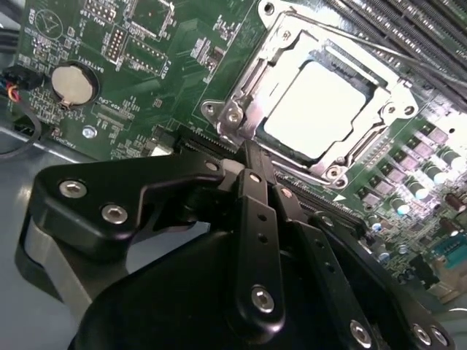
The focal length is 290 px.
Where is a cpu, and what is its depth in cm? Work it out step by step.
Position in the image: (315, 109)
Endpoints: (291, 147), (342, 78)
Apparent span = √((342 - 291)² + (147 - 78)²) = 86 px
Actual span ≈ 4.4 cm
Distance = focal length · actual span / apparent span = 290 · 4.4 / 86 = 14.8 cm
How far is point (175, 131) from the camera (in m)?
0.156
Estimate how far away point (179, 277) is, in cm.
6.7
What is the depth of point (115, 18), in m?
0.135
